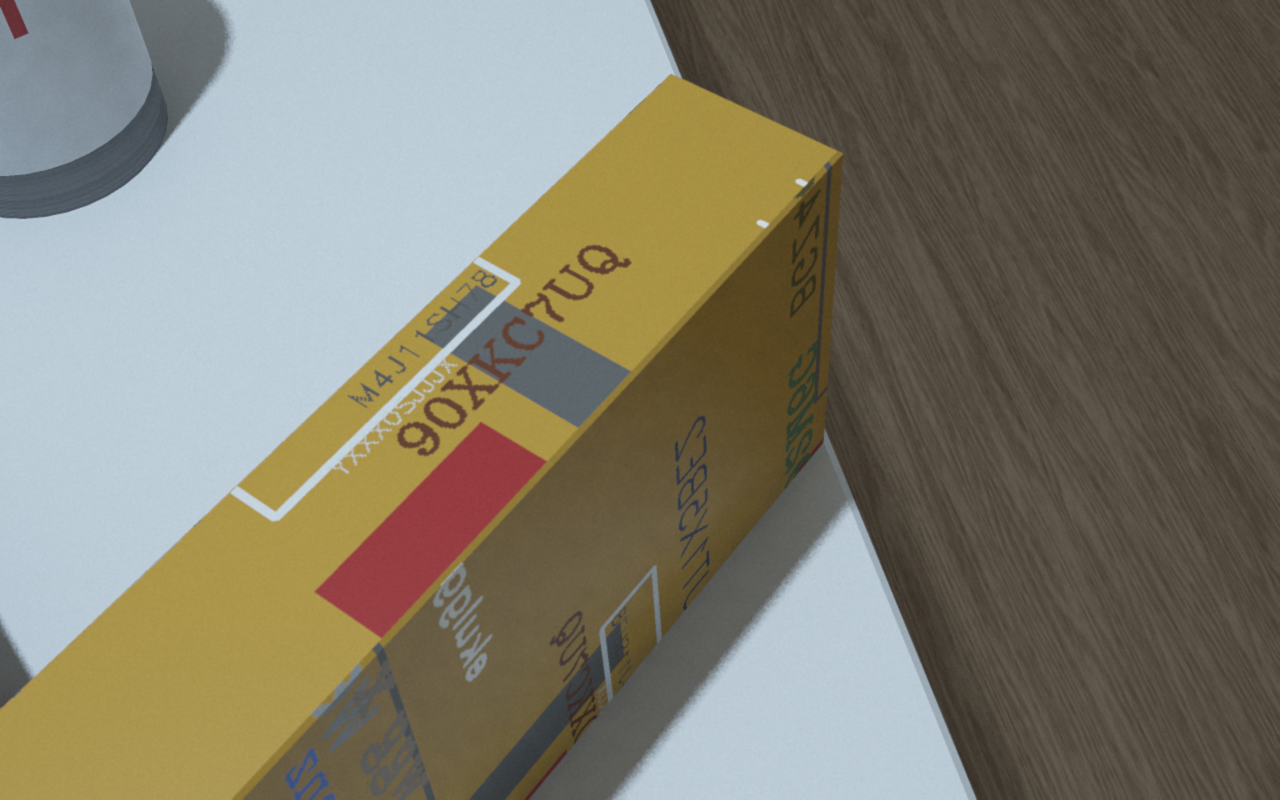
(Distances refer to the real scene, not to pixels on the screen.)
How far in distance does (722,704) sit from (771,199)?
4.02 inches

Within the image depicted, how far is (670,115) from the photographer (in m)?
0.301

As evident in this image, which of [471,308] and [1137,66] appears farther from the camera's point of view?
[1137,66]

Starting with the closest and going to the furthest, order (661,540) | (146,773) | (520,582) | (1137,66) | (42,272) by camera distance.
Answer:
1. (146,773)
2. (520,582)
3. (661,540)
4. (42,272)
5. (1137,66)

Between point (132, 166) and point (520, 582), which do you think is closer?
point (520, 582)

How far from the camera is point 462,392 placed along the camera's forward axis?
26.4 cm

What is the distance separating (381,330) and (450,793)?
0.453 ft

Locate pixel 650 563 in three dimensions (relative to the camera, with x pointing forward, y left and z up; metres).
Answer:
(0.310, -0.002, -0.030)

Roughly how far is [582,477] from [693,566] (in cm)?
7.0

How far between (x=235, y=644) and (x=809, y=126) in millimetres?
1292

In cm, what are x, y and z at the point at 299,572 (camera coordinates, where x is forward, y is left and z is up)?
(24.5, 5.0, -2.5)

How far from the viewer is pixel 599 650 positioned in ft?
1.015

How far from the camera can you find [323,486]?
0.255m

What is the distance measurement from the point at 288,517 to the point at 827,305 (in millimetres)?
121

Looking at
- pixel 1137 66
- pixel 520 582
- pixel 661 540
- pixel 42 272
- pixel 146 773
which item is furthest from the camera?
pixel 1137 66

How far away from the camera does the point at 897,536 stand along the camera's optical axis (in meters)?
1.217

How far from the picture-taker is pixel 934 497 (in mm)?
1236

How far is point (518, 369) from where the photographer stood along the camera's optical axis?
0.267 meters

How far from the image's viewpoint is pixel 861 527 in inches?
13.82

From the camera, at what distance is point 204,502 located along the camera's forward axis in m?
0.362

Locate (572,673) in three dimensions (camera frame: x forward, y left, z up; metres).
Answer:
(0.303, 0.012, -0.050)

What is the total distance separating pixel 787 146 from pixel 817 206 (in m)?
0.012
